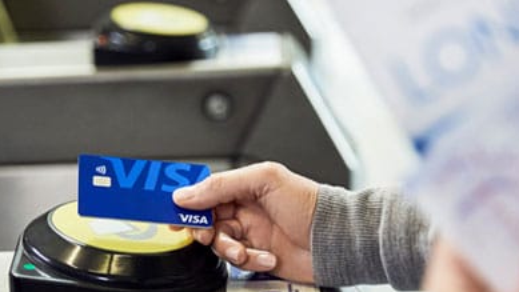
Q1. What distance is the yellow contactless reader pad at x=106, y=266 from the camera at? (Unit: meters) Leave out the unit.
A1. 1.31

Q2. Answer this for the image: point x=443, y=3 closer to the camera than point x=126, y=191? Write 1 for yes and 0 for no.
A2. 1

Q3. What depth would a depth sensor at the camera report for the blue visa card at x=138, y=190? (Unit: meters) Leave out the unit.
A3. 1.36

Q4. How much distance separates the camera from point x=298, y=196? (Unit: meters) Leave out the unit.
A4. 1.39

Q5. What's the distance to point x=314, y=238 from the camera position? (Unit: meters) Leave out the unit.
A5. 1.36

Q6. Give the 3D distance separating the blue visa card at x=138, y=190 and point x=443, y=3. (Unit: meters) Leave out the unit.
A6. 0.40

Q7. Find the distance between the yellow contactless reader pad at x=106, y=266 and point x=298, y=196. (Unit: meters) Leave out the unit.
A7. 0.15

